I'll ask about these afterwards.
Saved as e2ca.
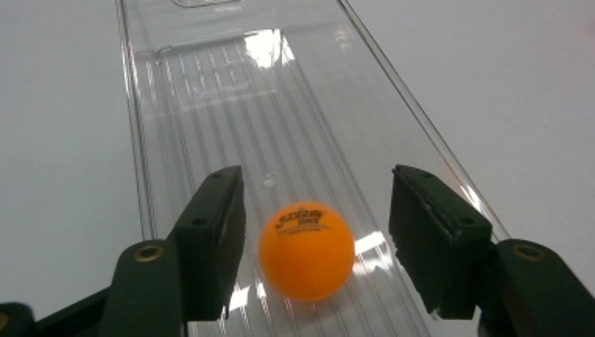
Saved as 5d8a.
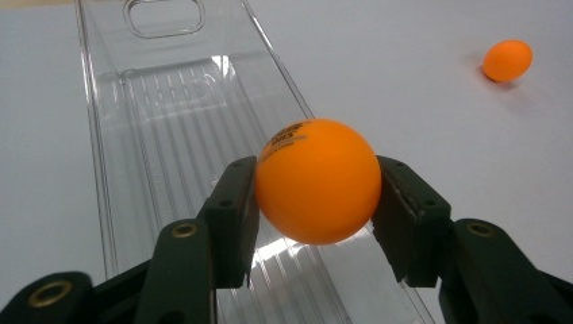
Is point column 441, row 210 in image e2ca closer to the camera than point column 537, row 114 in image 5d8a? Yes.
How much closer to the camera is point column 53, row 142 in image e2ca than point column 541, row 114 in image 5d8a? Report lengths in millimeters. 98 mm.
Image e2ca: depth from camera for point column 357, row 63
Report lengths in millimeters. 240 mm.
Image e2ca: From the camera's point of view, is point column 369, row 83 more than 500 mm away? No.
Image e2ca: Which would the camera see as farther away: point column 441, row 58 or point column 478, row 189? Point column 441, row 58.
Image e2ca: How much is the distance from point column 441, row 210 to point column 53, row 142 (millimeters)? 212 mm.
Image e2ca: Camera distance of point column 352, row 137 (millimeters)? 207 mm.
